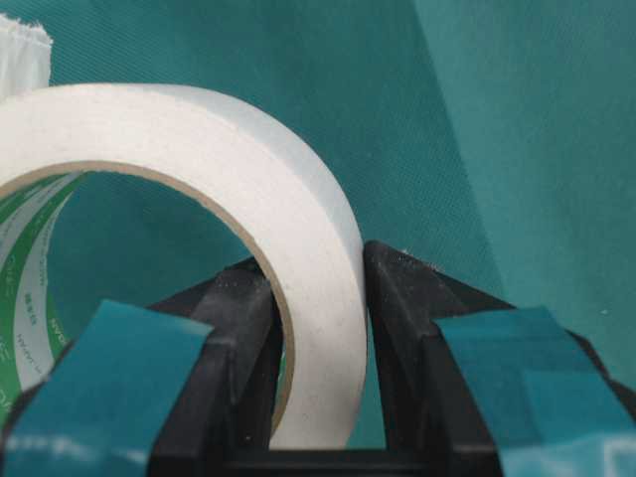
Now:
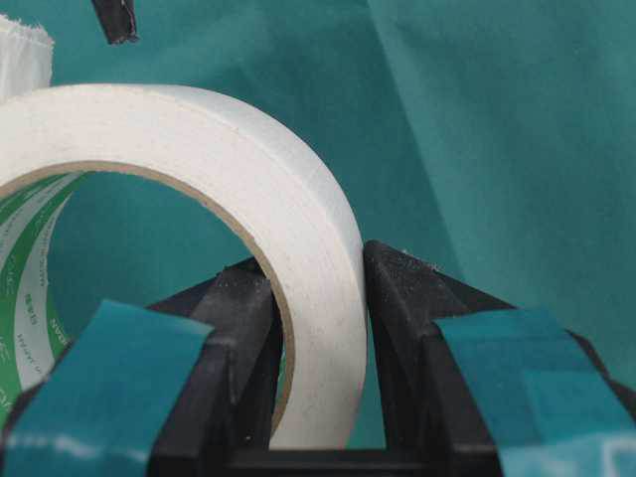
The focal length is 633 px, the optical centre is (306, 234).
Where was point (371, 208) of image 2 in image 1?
[366, 139]
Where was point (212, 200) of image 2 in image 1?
moved
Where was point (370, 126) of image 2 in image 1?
[367, 28]
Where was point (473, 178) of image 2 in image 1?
[505, 100]
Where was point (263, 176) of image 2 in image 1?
moved
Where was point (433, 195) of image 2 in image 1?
[451, 122]
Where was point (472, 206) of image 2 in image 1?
[502, 138]
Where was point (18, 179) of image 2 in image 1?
moved
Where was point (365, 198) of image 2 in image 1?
[359, 126]
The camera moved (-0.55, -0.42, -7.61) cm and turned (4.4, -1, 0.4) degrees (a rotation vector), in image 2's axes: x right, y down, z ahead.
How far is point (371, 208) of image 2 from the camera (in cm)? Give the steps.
In image 1: (366, 139)
Lens distortion: small
Corrected for the turn = (366, 139) rotated by (-4.4, 1, -0.4) degrees = (376, 188)
Shift in y = 188 − 208 = -20 px
Pixels from centre = 188 − 234 = -46 px
Depth = (focal length × move down − pixels from centre × move ahead) ÷ shift = (633 × (-0.42) − (-46) × (-7.61)) ÷ (-20) = (-265.86 − 350.06) ÷ (-20) = -615.92 ÷ (-20) = 30.8 cm
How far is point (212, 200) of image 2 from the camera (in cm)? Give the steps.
In image 1: it moved, so can't triangulate
Estimated depth ≈ 12.0 cm
